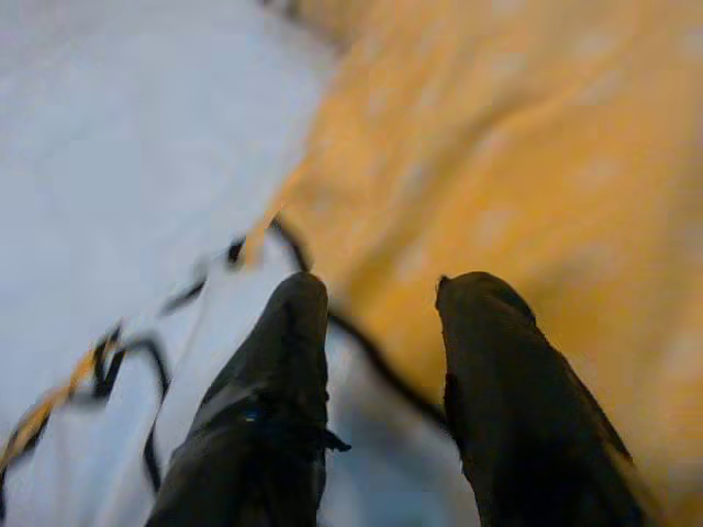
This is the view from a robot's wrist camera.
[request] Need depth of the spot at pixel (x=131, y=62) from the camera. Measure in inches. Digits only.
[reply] 12.8
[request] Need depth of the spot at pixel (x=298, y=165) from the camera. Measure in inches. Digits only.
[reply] 9.1
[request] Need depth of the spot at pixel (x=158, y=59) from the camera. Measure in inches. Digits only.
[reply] 12.6
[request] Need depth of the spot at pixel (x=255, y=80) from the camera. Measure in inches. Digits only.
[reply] 11.1
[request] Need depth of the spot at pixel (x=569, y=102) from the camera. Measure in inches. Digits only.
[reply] 6.2
